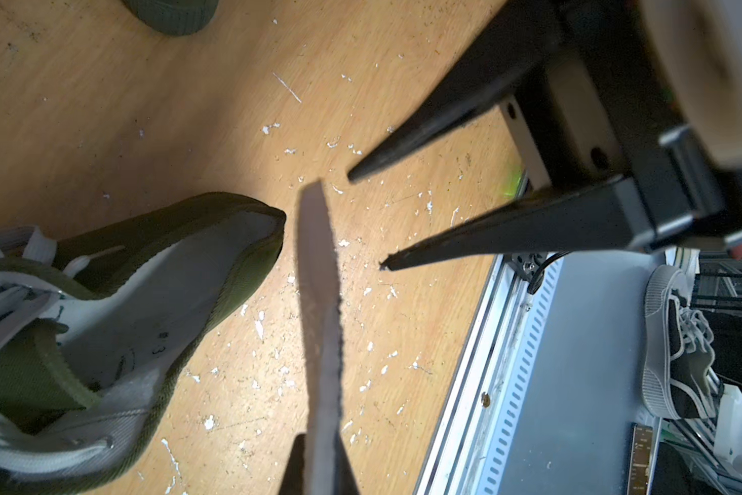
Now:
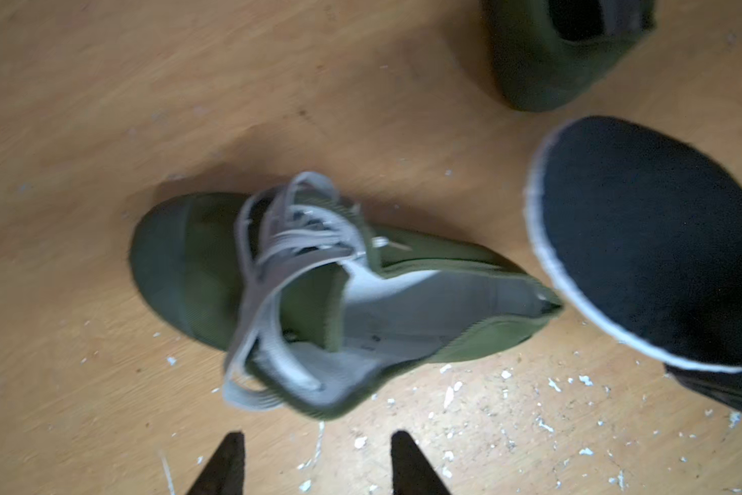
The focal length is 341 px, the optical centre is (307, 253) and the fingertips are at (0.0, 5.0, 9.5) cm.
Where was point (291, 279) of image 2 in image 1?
out of view
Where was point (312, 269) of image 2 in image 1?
[1, 349]
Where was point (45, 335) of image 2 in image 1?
out of view
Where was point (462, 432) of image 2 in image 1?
[284, 346]
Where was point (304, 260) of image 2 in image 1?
out of view
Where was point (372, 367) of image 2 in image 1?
[156, 377]
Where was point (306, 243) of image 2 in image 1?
out of view
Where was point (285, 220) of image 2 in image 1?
out of view
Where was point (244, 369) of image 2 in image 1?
out of view
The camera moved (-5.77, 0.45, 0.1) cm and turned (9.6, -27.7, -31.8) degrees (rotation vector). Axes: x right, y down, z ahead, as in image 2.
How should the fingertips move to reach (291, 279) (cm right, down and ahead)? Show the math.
Match in image 1: out of view, so can't triangulate
Estimated depth ≈ 16.1 cm
Right of the camera = (x - centre x) * depth / focal length = (291 - 307) * 16.1 / 341 = -0.8 cm
Down from the camera = (y - centre y) * depth / focal length = (279 - 253) * 16.1 / 341 = 1.2 cm
From the fingertips = (right, down, depth) - fingertips = (-0.8, 1.2, 16.1) - (0.0, 5.0, 9.5) = (-0.8, -3.8, 6.6) cm
Between the fingers? no
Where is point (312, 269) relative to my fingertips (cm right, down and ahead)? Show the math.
Match in image 1: (1, 349)
Lens distortion: small
Without the rotation = (1, 349) rotated by (-9.6, 27.7, 31.8) degrees = (196, 279)
Disparity in x = 196 - 312 = -116 px
Pixels from centre = 196 - 307 = -111 px
Depth = (focal length * move right - pixels from centre * move ahead) / disparity = (341 * (-5.77) - (-111) * 0.1) / (-116) = (-1967.57 - (-11.1)) / (-116) = -1956.47 / (-116) = 16.9 cm
Right of the camera = (x - centre x) * depth / focal length = (312 - 307) * 16.9 / 341 = 0.2 cm
Down from the camera = (y - centre y) * depth / focal length = (269 - 253) * 16.9 / 341 = 0.8 cm
From the fingertips = (right, down, depth) - fingertips = (0.2, 0.8, 16.9) - (0.0, 5.0, 9.5) = (0.2, -4.2, 7.4) cm
Between the fingers? no
